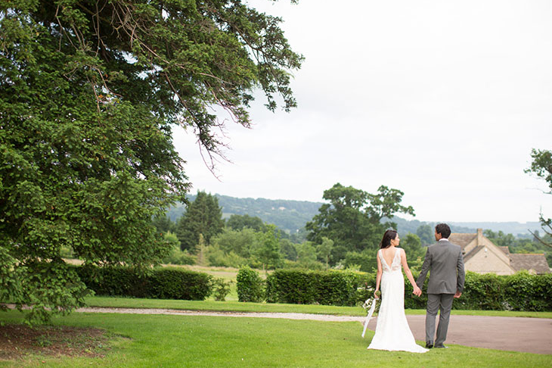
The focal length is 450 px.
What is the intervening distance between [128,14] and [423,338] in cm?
960

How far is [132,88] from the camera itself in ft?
36.3

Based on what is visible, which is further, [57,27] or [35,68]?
[57,27]

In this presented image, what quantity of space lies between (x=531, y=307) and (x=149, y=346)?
18034mm

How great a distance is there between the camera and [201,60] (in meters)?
9.84

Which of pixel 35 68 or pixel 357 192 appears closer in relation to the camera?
pixel 35 68

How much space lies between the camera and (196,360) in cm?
762

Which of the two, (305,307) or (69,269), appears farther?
(305,307)

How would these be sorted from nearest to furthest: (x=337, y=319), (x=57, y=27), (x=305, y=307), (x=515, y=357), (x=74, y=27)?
(x=515, y=357) → (x=74, y=27) → (x=57, y=27) → (x=337, y=319) → (x=305, y=307)

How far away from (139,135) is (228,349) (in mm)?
4616

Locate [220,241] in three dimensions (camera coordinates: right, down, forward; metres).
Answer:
(-9.14, 9.38, 73.51)

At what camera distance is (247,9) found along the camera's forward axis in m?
13.3

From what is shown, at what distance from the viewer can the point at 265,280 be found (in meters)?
22.0

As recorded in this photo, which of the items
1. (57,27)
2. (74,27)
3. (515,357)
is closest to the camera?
(515,357)

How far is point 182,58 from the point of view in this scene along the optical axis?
31.6 ft

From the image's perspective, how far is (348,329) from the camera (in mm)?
11667

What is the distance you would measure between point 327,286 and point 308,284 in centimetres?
93

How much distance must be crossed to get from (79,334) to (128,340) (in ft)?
3.81

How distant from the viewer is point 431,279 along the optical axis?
27.9ft

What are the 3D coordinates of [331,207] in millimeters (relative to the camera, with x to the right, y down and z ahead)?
(8253, 3542, 66915)

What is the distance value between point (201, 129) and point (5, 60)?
4.60m

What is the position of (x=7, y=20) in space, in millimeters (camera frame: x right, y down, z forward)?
(-4758, -2892, 7832)

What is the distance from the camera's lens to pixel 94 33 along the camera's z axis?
406 inches
